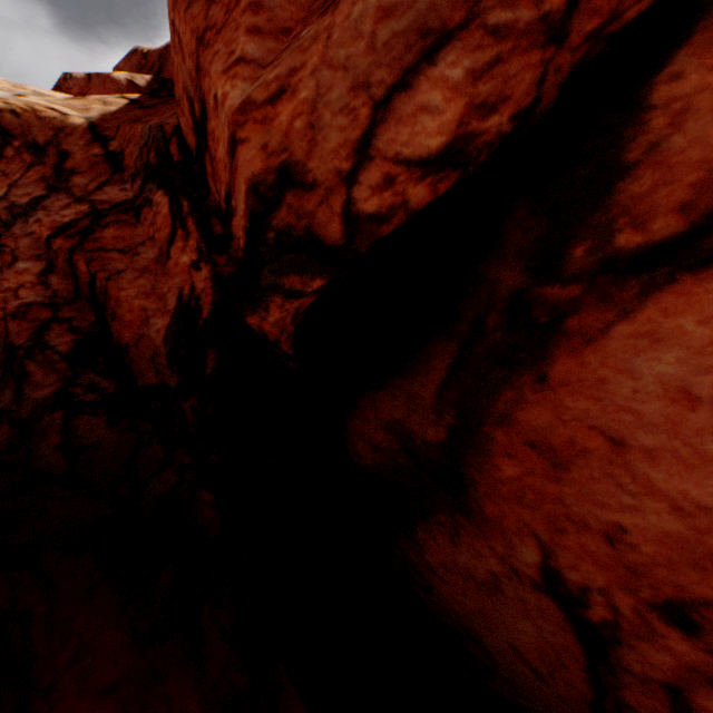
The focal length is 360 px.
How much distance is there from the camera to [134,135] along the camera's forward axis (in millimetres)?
6160

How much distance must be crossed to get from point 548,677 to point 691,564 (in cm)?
231

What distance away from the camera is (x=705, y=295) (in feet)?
10.1

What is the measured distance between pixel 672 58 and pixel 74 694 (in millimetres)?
7064

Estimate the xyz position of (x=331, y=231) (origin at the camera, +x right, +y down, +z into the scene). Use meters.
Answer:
(-0.29, -1.45, 4.12)

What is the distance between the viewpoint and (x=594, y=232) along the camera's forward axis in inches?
141

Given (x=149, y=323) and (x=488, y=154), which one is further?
(x=149, y=323)

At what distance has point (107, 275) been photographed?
223 inches

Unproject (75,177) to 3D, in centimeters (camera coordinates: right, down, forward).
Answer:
(-494, -314, 626)

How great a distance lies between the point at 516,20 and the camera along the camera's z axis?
9.87ft

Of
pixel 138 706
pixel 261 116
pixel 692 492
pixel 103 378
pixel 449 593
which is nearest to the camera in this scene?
pixel 138 706

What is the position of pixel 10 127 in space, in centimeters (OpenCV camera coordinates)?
(-619, -410, 638)

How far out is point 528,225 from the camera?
3.96 m

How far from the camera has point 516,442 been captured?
423 centimetres

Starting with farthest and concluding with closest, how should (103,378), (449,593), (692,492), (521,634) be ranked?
(103,378) > (449,593) > (521,634) > (692,492)

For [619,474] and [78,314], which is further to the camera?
[78,314]

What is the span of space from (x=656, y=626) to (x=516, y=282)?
3.70 metres

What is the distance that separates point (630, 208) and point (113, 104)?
9327 mm

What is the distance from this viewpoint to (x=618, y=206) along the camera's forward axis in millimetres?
3434

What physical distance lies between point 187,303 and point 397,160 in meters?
3.55

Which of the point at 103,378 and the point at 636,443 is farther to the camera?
the point at 103,378

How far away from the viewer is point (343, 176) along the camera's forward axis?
3.94 meters

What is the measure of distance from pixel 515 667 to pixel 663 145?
614cm
